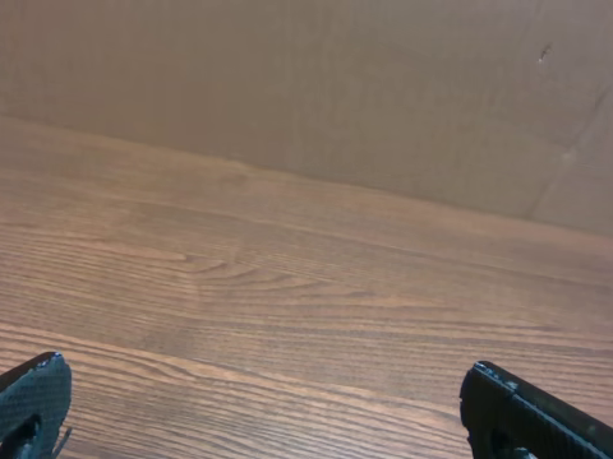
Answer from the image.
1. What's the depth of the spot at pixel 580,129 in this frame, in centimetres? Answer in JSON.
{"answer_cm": 58.1}
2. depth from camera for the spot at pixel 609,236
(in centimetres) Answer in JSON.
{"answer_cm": 66.7}
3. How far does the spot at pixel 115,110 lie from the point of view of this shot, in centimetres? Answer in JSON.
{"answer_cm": 56.6}
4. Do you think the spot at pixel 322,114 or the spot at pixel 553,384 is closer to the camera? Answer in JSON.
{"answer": "spot at pixel 553,384"}
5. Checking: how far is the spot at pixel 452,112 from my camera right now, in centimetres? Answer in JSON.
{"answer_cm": 56.6}
